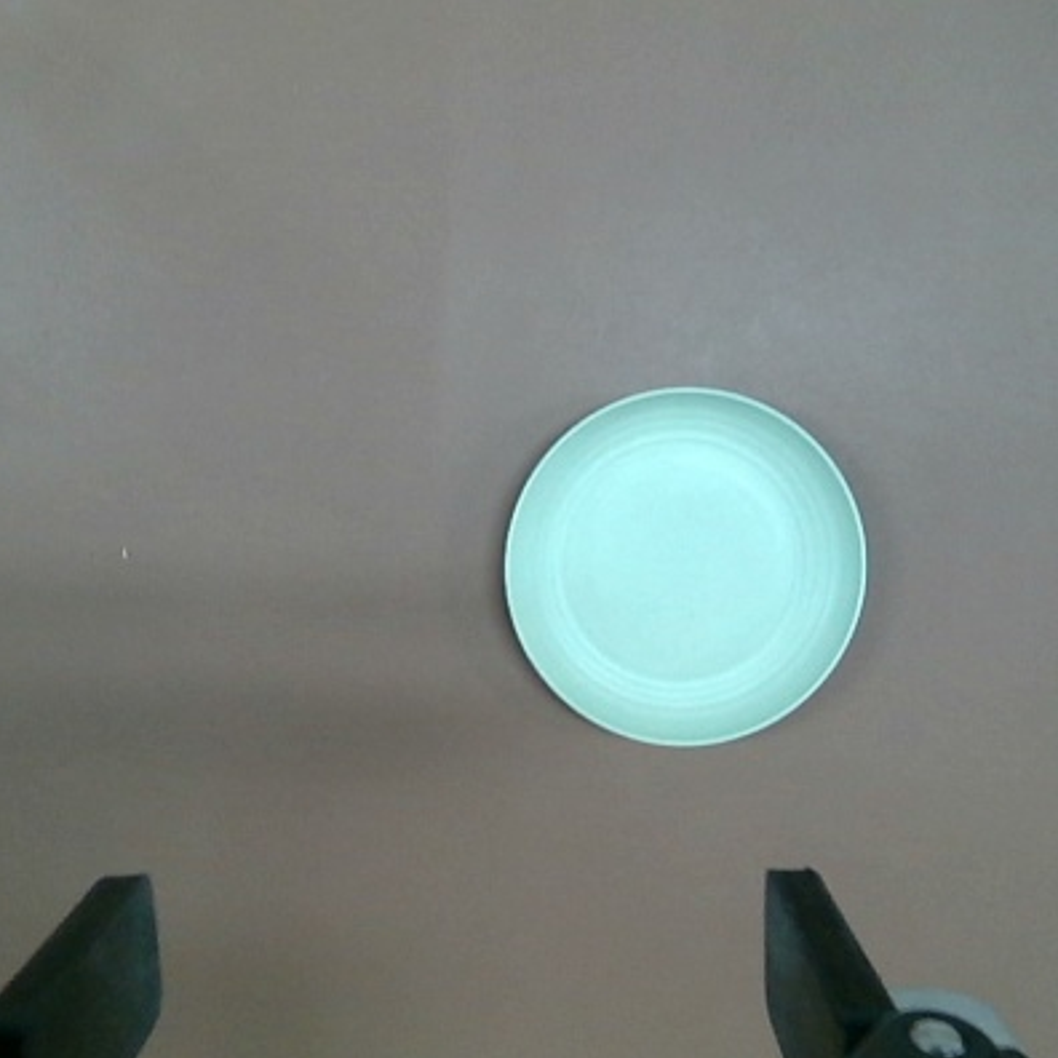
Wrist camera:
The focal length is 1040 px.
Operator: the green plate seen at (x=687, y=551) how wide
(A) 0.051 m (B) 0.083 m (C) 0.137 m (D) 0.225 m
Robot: (D) 0.225 m
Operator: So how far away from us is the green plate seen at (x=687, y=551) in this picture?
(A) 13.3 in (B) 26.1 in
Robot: (B) 26.1 in
